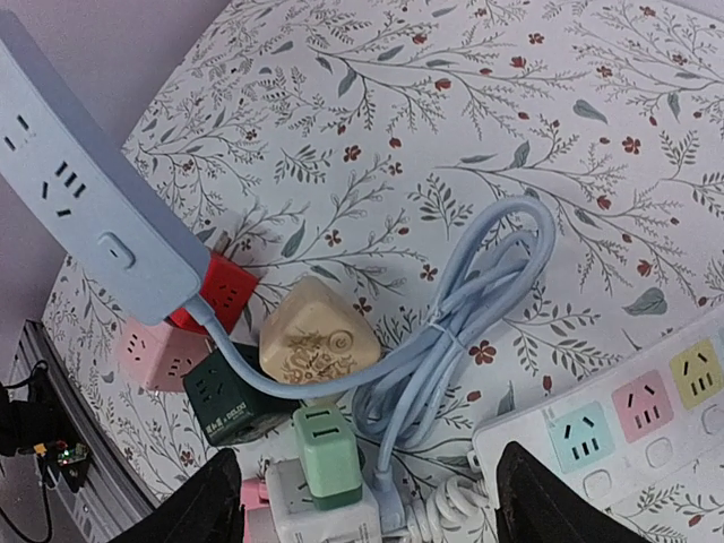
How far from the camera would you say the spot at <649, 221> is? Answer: 22.3 cm
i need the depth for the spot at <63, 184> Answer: 12.3 cm
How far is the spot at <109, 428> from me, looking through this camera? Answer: 34.3 cm
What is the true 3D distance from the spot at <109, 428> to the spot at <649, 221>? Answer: 54.8 cm
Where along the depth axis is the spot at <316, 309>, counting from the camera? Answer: 21.1 cm
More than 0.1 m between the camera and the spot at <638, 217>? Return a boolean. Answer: True
